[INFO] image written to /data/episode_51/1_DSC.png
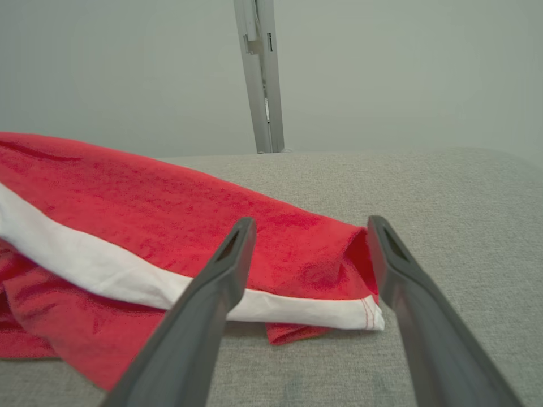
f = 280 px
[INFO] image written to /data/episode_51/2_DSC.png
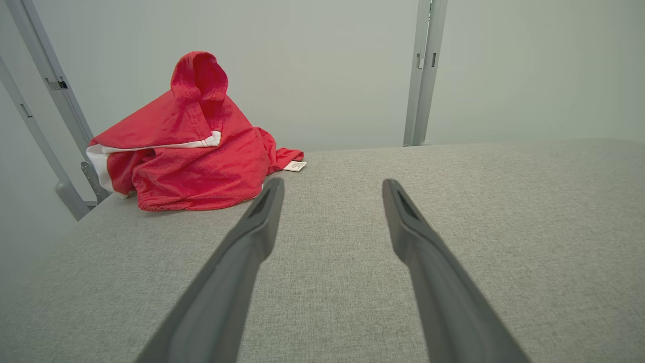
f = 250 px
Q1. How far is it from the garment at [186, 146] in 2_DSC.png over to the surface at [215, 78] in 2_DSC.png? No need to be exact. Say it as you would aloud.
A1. one hundred two millimetres

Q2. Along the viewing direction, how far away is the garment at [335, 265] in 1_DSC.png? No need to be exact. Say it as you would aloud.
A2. one hundred sixty-eight millimetres

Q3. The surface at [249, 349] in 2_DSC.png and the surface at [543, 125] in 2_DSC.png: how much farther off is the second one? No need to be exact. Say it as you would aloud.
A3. five hundred eighty-four millimetres

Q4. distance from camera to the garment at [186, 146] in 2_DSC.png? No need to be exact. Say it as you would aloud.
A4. three hundred nine millimetres

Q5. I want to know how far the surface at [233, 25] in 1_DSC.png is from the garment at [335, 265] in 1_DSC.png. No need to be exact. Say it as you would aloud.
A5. five hundred ninety-two millimetres

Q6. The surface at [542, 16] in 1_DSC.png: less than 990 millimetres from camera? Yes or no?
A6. yes

